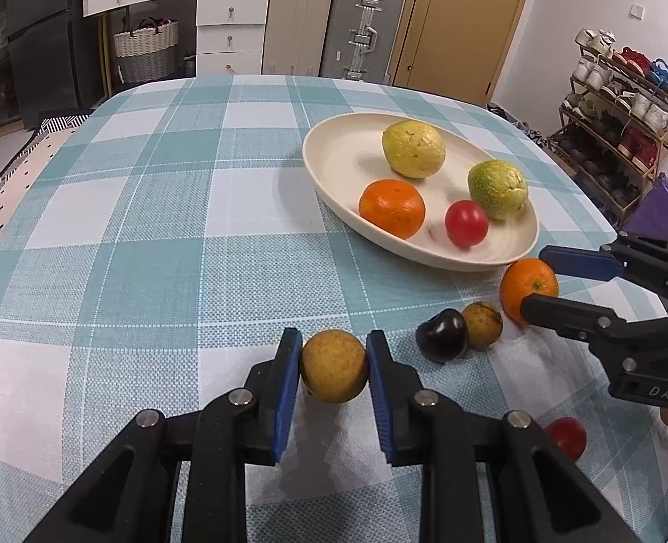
Query: please estimate depth for the spot at pixel (267, 122)
Use cm.
Result: 34.2cm.
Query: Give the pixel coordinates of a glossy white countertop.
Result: Not in view.
Query: Find a small brown-yellow fruit and give the pixel.
Result: (335, 365)
